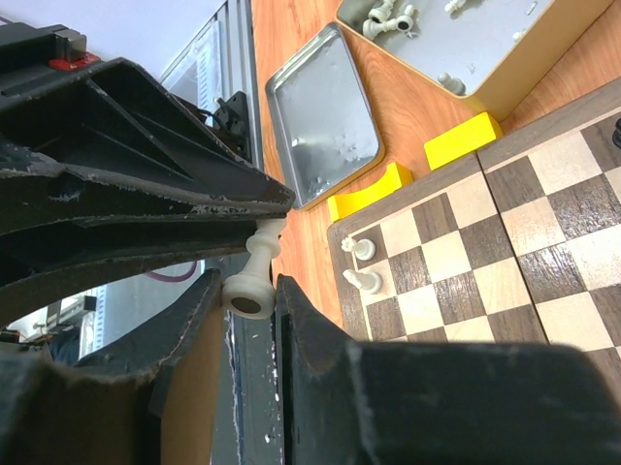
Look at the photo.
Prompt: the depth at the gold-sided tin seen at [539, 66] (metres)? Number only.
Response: 0.302

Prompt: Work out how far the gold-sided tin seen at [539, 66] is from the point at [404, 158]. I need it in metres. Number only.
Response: 0.118

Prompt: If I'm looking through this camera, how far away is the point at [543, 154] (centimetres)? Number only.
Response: 27.9

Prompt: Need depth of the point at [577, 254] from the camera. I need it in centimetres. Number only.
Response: 25.6

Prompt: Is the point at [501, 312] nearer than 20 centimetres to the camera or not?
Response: no

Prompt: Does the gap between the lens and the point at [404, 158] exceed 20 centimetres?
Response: yes

